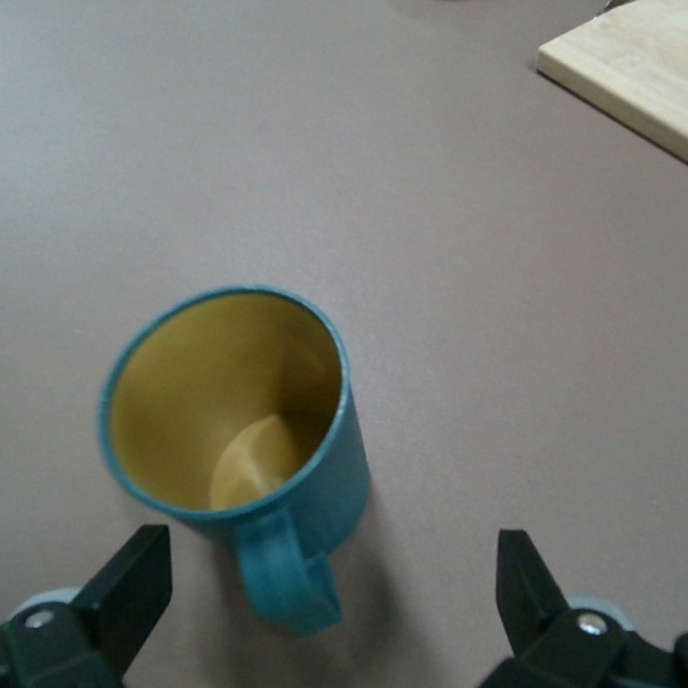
> Would `dist(the handle at pixel (290, 586)) < dist(the cup at pixel (230, 426))` evaluate to true, with dist measured from the camera?
[A] yes [B] no
[A] yes
> For which would a laser rangefinder at the camera measure a longer light flight time: the handle at pixel (290, 586) or the cup at pixel (230, 426)?
[A] the handle [B] the cup
[B] the cup
